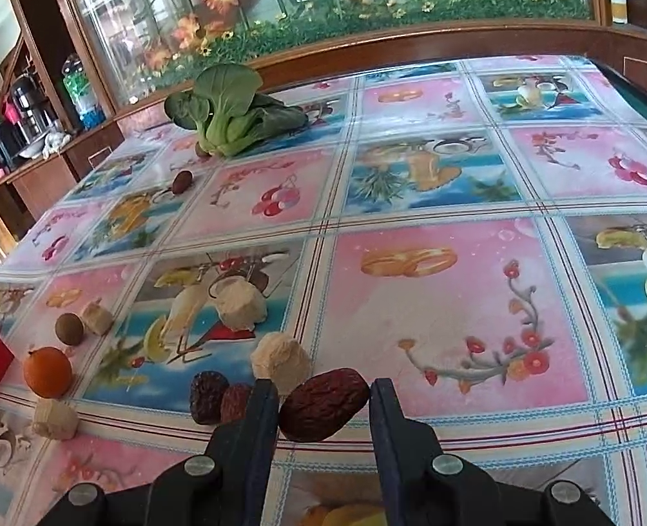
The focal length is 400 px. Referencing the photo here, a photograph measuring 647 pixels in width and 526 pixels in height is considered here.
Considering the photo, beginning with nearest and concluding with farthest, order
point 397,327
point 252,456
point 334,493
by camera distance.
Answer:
point 252,456, point 334,493, point 397,327

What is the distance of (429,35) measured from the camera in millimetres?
1034

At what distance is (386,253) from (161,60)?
4.543 ft

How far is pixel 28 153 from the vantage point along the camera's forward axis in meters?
1.242

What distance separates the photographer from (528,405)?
136 millimetres

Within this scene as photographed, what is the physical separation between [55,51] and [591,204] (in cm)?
181.1

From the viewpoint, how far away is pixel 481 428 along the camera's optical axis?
135 millimetres

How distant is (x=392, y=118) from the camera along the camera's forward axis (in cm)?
40.1

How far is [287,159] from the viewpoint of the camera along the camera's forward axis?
37.7cm

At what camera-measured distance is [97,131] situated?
130.2cm

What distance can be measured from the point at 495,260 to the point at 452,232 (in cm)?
3.5

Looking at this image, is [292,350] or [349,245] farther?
[349,245]

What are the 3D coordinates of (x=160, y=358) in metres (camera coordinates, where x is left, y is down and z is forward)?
(0.094, 0.054, 0.210)

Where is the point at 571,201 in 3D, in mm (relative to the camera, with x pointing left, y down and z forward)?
(-165, -43, 226)

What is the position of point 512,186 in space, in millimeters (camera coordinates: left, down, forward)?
(-132, -55, 254)

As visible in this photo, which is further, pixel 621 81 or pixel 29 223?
pixel 29 223

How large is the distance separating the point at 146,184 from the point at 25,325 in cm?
22.9

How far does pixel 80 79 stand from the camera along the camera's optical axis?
46.89 inches

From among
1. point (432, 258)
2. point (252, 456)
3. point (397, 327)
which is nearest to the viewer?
point (252, 456)

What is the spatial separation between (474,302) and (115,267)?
0.280 m

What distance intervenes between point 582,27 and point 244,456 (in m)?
1.421

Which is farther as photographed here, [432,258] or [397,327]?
[432,258]

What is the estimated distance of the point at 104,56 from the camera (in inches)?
47.66
